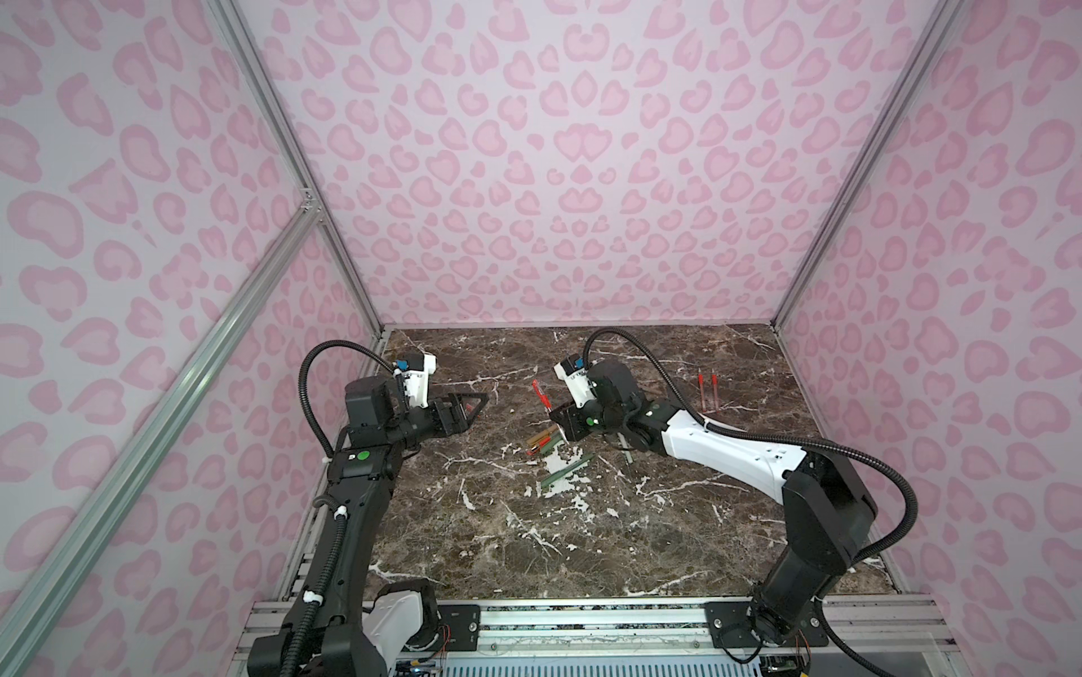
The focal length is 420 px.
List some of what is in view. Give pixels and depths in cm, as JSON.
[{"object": "red pen in cluster", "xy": [533, 449], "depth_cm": 97.2}, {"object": "green pen front", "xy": [588, 457], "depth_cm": 96.0}]
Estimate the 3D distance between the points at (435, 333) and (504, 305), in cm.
21.5
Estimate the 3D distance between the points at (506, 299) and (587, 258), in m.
0.262
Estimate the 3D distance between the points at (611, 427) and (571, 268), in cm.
54.9
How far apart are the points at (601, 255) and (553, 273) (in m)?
0.137
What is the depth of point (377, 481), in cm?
53.6
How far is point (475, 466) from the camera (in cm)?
95.4
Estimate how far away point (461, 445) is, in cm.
98.8
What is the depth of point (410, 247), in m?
1.069
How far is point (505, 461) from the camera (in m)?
0.960
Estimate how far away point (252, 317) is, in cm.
73.0
